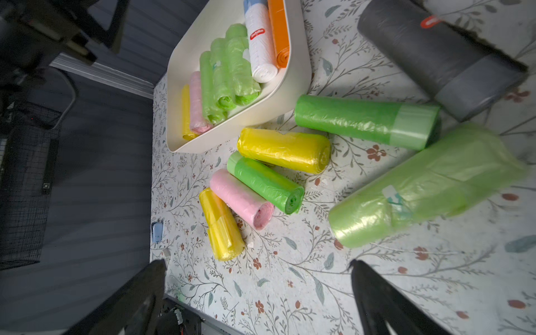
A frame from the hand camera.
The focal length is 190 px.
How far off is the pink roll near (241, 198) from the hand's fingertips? approx. 21.6 cm
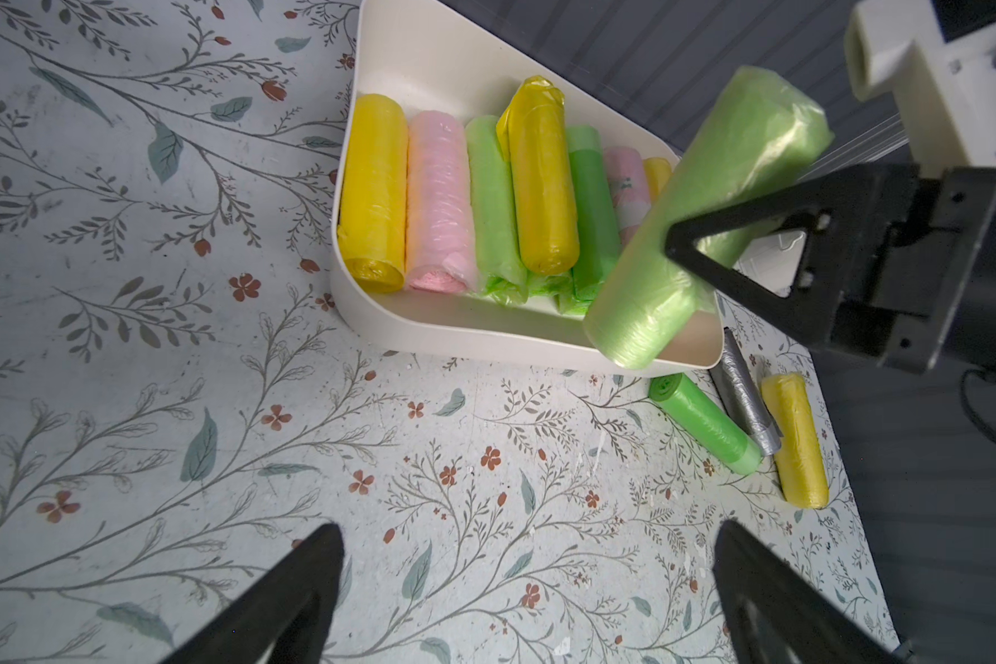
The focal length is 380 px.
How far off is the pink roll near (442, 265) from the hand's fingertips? approx. 19.3 cm
